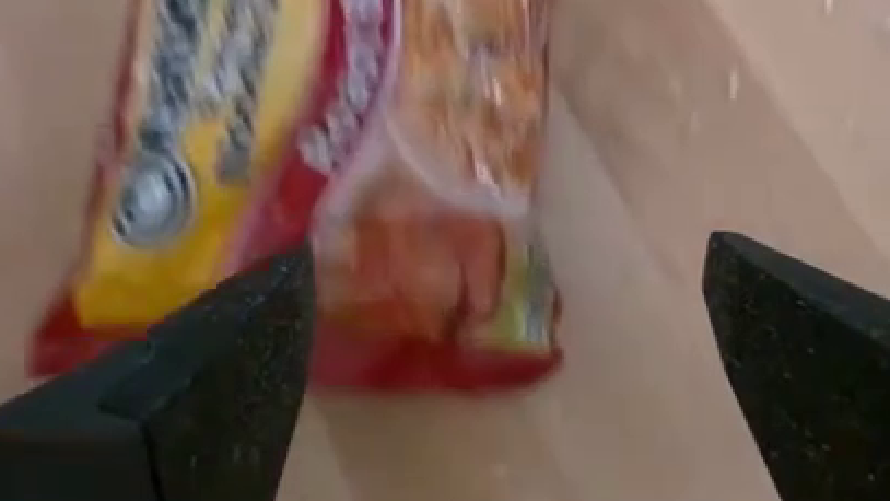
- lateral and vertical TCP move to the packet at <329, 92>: 3.5 cm left, 1.5 cm up
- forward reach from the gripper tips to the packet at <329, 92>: 5.2 cm
